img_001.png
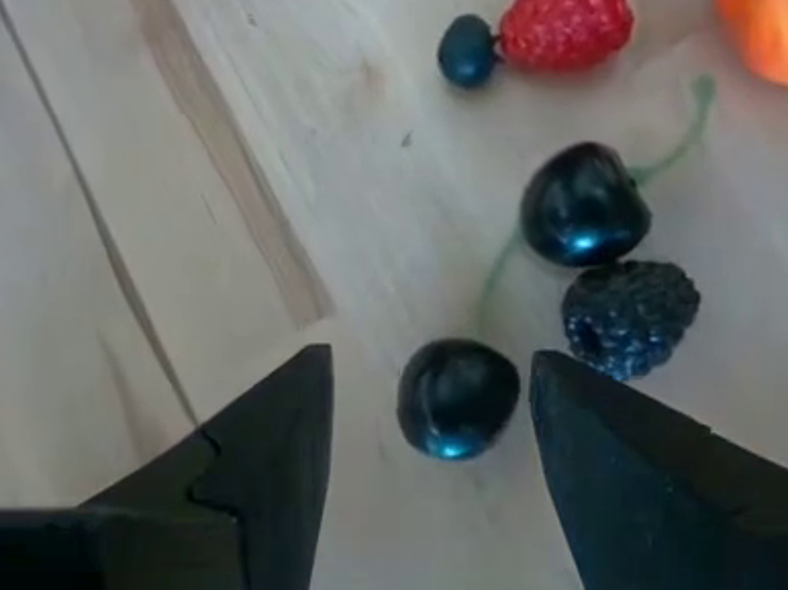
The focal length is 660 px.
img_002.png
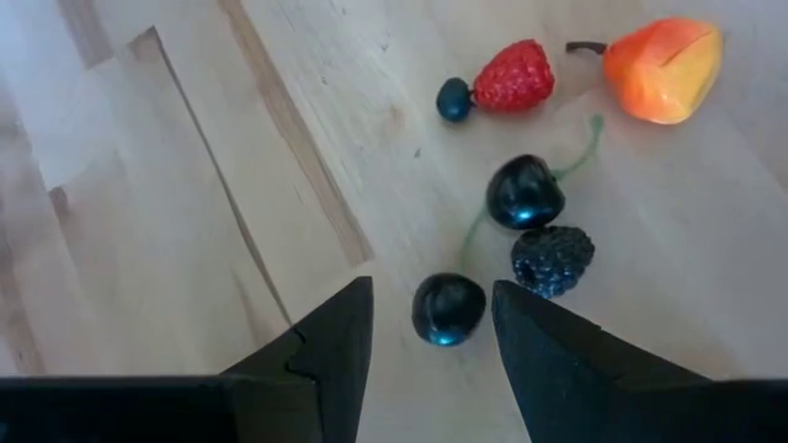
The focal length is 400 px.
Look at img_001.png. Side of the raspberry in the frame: right.
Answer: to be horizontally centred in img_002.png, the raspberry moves left.
